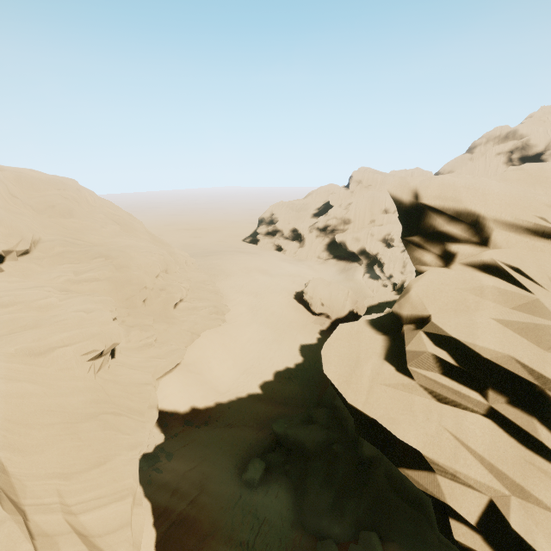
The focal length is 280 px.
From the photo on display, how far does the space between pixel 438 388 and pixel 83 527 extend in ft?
39.3

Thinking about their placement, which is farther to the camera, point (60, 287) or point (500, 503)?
point (60, 287)

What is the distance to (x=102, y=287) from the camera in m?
22.3

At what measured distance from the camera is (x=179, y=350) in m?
26.3

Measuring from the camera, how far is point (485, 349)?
4.20 m

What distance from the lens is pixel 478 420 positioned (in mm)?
4188

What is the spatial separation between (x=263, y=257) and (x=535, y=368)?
7051 centimetres

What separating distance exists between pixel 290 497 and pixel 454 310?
59.8 feet

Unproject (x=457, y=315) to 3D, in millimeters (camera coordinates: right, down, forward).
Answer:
(3263, 717, 4938)

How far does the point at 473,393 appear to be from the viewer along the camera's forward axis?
4.32 m

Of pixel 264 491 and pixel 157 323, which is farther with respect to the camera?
pixel 157 323

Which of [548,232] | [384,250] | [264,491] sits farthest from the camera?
[384,250]

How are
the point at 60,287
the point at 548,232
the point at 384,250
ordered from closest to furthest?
1. the point at 548,232
2. the point at 60,287
3. the point at 384,250

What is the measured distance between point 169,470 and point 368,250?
62.7 metres

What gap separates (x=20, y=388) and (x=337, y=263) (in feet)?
232

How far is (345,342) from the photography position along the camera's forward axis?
5984 mm

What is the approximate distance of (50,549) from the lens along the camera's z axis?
7.25 meters

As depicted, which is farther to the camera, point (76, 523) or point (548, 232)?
point (76, 523)

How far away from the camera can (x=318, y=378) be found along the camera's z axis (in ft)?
107

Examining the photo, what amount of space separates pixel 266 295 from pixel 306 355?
14.7 metres

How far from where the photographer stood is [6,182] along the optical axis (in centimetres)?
2333

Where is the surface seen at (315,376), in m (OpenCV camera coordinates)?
(4.80, 12.14, 33.06)

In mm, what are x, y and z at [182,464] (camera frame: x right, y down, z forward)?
(-6352, 12851, 18734)
